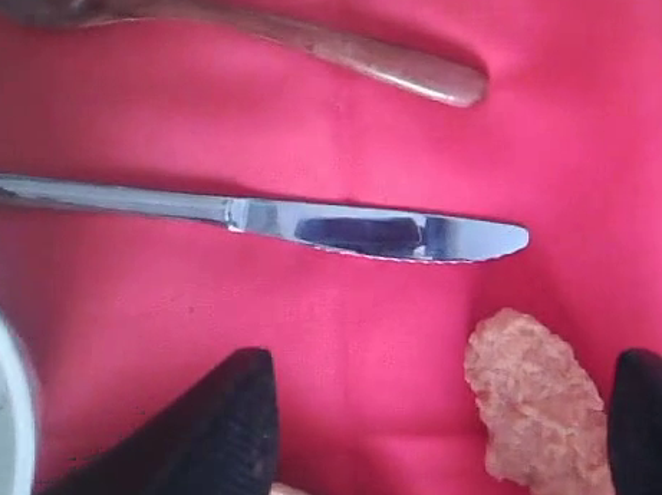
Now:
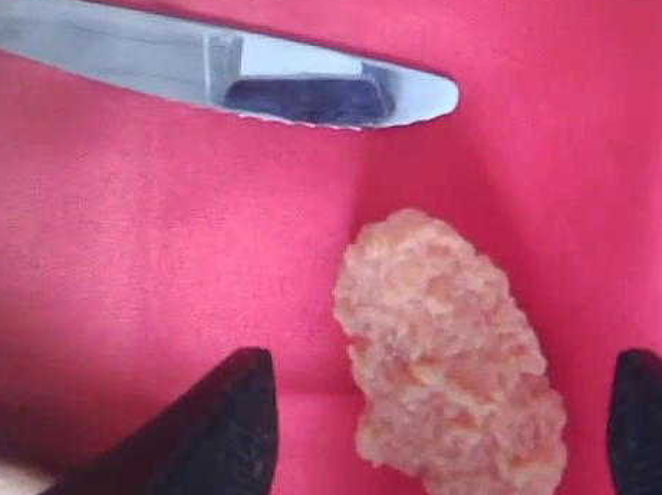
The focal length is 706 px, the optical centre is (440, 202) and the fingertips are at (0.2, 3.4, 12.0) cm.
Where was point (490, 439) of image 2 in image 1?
[572, 451]
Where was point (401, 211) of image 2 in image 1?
[502, 310]
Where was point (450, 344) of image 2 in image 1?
[541, 391]
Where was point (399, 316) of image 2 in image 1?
[508, 375]
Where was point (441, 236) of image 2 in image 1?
[528, 323]
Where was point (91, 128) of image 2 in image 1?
[312, 277]
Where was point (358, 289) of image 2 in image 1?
[480, 360]
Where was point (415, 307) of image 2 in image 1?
[517, 369]
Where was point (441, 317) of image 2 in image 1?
[534, 374]
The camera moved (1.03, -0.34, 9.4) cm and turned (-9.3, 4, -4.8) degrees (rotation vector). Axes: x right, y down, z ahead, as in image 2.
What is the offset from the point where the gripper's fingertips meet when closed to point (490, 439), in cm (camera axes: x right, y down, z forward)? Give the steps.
In image 1: (572, 451)
Lens distortion: small
With the camera's turn undone = (572, 451) rotated by (9.3, -4, 4.8) degrees = (502, 334)
Shift in y = 334 - 439 = -105 px
Pixels from centre = 334 - 202 = 132 px
Depth = (focal length * move down - pixels from centre * move ahead) / shift = (706 * (-0.34) - 132 * 9.4) / (-105) = (-240.04 - 1240.8) / (-105) = -1480.84 / (-105) = 14.1 cm
Right of the camera = (x - centre x) * depth / focal length = (490 - 440) * 14.1 / 706 = 1.0 cm
Down from the camera = (y - centre y) * depth / focal length = (439 - 202) * 14.1 / 706 = 4.7 cm
Offset = (right, down, depth) - fingertips = (1.0, 4.7, 14.1) - (0.2, 3.4, 12.0) = (0.8, 1.3, 2.1) cm
Between the fingers? no
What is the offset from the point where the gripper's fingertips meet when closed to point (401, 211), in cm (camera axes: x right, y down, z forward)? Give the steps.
In image 1: (502, 310)
Lens distortion: small
With the camera's turn undone = (502, 310) rotated by (9.3, -4, 4.8) degrees = (448, 197)
Shift in x = 448 - 401 = 47 px
Pixels from centre = 448 - 440 = 8 px
Depth = (focal length * move right - pixels from centre * move ahead) / shift = (706 * 1.03 - 8 * 9.4) / 47 = (727.18 - 75.2) / 47 = 651.98 / 47 = 13.9 cm
Right of the camera = (x - centre x) * depth / focal length = (401 - 440) * 13.9 / 706 = -0.8 cm
Down from the camera = (y - centre y) * depth / focal length = (211 - 202) * 13.9 / 706 = 0.2 cm
Offset = (right, down, depth) - fingertips = (-0.8, 0.2, 13.9) - (0.2, 3.4, 12.0) = (-1.0, -3.2, 1.9) cm
Between the fingers? no
